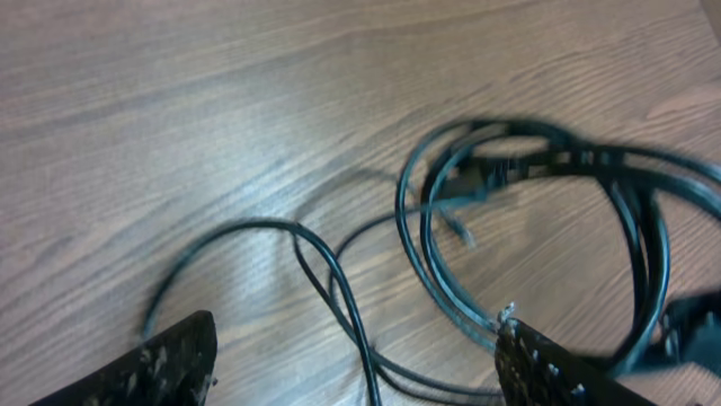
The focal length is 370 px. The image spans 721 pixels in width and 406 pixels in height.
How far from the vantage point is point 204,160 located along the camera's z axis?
12.74 inches

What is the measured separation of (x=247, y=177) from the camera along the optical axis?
333 mm

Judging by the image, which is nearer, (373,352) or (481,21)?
(373,352)

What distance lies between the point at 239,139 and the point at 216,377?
20.6cm

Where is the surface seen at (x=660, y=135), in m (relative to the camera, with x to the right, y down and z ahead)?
(0.441, -0.100, 0.534)

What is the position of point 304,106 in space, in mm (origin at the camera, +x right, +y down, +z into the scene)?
(-56, -96, 362)

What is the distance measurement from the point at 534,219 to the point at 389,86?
231 millimetres

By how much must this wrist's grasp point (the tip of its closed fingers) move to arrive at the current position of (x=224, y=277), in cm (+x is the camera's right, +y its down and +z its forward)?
(-11.7, 3.0, 21.9)

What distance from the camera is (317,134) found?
0.361 metres

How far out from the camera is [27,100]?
0.287m

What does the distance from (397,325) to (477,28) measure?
36.3 cm

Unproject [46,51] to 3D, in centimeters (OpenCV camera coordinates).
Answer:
(-25.8, -12.5, 29.7)

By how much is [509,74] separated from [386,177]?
221mm

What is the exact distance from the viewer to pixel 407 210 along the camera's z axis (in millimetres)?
380

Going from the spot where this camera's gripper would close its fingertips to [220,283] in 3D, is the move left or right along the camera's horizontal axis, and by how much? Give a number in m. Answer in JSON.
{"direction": "left", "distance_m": 0.120}

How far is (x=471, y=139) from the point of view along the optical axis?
419 mm

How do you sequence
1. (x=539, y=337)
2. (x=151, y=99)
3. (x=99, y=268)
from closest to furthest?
(x=539, y=337) < (x=99, y=268) < (x=151, y=99)

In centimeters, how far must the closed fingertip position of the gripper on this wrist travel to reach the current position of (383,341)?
27.5

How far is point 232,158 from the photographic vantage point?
1.087 feet

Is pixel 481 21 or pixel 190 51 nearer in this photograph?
pixel 190 51

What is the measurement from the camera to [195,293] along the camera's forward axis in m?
0.305

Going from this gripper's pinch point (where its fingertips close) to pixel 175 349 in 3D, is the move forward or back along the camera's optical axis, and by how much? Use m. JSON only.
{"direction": "back", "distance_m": 0.020}

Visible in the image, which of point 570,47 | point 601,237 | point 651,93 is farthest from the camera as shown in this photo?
point 651,93

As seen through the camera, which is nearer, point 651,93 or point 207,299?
point 207,299

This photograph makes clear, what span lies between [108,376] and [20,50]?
0.360 metres

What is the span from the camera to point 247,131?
0.340 m

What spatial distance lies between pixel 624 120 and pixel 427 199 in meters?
0.347
